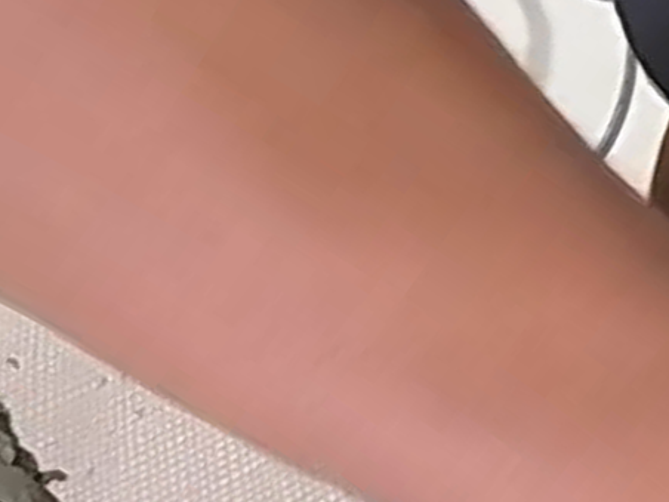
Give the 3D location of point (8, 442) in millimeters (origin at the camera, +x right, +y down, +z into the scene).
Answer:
(-174, 102, 610)

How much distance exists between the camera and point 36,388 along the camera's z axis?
637 mm

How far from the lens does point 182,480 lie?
605 mm

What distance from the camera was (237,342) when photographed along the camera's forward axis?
0.535 ft

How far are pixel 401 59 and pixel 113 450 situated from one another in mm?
503

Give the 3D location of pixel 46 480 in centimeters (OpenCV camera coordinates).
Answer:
(-15.2, 12.1, 60.2)

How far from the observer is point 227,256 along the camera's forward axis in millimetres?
159

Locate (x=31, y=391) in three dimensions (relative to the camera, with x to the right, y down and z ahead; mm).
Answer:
(-168, 78, 636)

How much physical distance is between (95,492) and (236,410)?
0.46m

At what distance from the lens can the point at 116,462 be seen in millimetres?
610

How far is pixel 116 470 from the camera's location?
608 millimetres

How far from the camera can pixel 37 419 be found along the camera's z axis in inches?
24.62

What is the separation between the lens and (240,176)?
15.3 centimetres

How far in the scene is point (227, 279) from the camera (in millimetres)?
160
